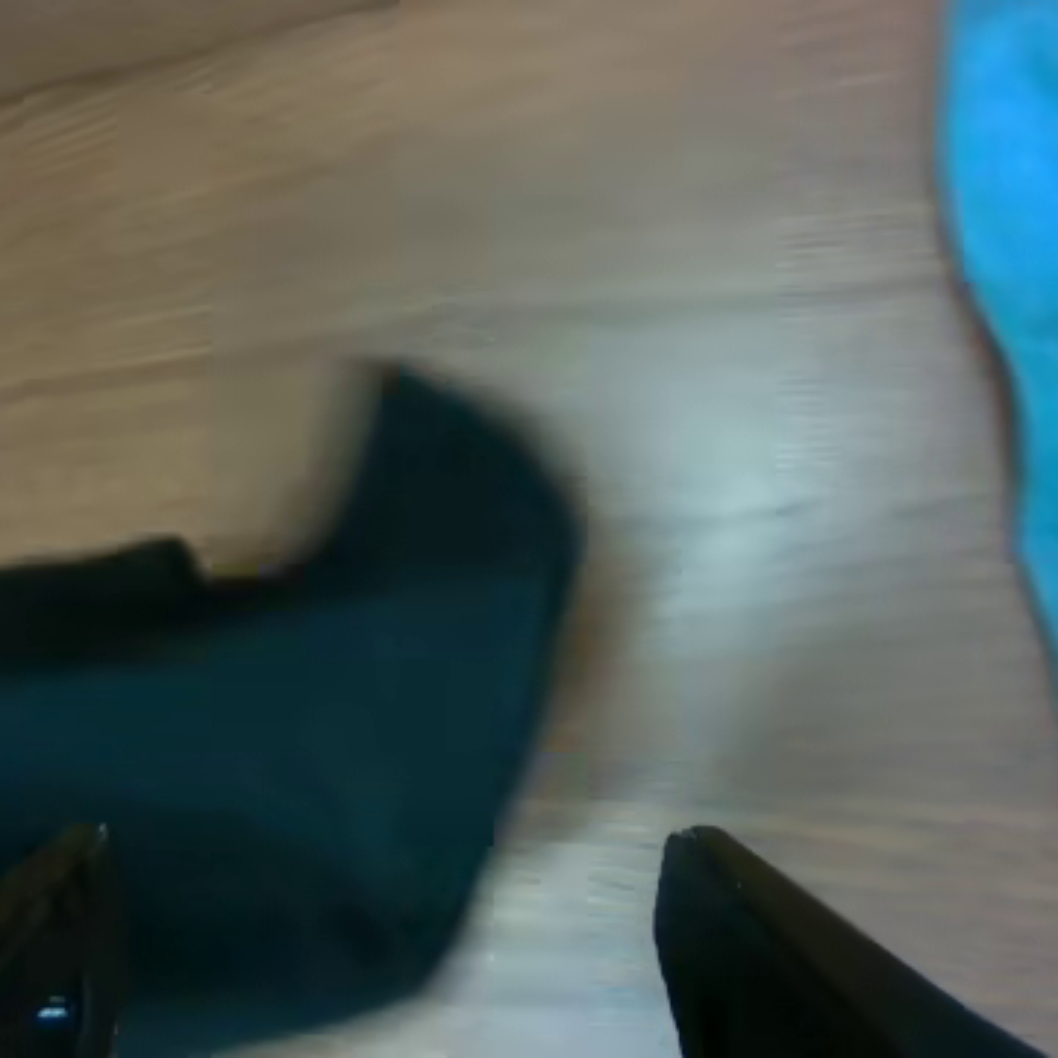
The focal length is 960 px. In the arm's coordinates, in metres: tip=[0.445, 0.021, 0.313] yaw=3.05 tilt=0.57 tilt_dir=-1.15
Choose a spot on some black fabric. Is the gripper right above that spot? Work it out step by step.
Black fabric: at (371, 671)
Going straight down, the gripper lands at: (623, 655)
Error right in the picture ≈ -0.104 m
Error up in the picture ≈ -0.008 m
Picture right, in the arm's axes = (cos(yaw), sin(yaw)) = (cos(3.05), sin(3.05)) = (-0.996, 0.091)
Picture up, in the arm's axes = (-sin(yaw), cos(yaw)) = (-0.091, -0.996)
Move = error right × picture right + error up × picture up = -0.104 × (-0.996, 0.091) + (-0.008) × (-0.091, -0.996) = (0.104, -0.001) m
New position = tip + move = (0.445, 0.021) + (0.104, -0.001) = (0.549, 0.020) m
Length of the move = √(0.104² + (-0.001)²) = 0.104 m
Lined up (within 0.02 m)? 0.104 ≥ 0.02, so no
